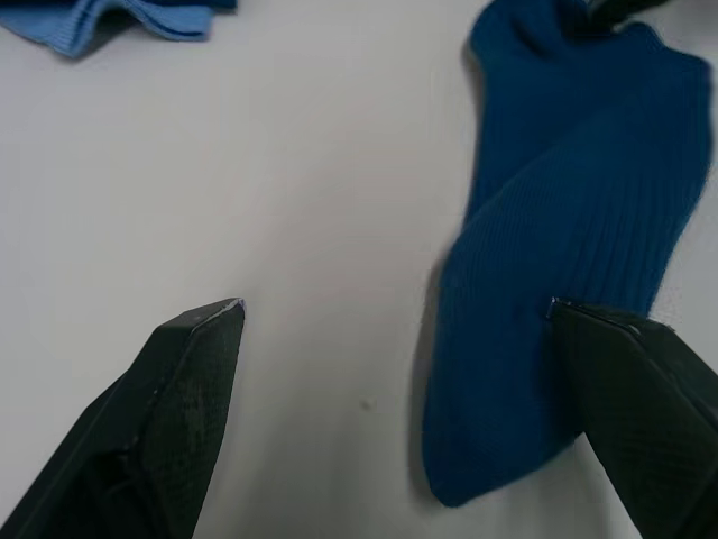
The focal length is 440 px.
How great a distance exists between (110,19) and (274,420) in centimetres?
18.5

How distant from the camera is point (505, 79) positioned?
14.1 centimetres

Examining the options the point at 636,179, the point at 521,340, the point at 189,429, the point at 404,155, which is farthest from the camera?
the point at 404,155

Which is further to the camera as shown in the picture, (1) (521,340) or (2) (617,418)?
(1) (521,340)

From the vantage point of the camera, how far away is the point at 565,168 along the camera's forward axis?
11.1 centimetres

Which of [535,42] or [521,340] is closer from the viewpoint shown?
[521,340]

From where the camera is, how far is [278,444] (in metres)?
0.093

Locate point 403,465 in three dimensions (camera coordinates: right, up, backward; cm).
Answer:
(0.9, -4.1, -9.2)

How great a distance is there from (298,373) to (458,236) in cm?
5.6

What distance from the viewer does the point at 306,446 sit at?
3.65 inches

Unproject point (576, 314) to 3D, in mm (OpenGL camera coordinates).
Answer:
(41, -9, -83)

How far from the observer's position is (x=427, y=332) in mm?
108

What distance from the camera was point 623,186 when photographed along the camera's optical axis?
0.109 m

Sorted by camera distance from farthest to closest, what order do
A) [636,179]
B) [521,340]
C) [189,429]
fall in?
[636,179], [521,340], [189,429]

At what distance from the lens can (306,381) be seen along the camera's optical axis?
0.330 ft

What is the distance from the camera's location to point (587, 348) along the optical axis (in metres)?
0.079

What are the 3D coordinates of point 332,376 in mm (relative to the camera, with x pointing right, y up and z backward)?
(-6, -25, -102)

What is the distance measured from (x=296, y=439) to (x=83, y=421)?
4.6cm

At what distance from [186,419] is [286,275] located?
56mm

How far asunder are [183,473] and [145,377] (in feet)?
0.048

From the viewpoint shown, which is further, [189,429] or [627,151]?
[627,151]

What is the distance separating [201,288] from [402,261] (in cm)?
5.3

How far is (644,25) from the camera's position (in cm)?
16.9
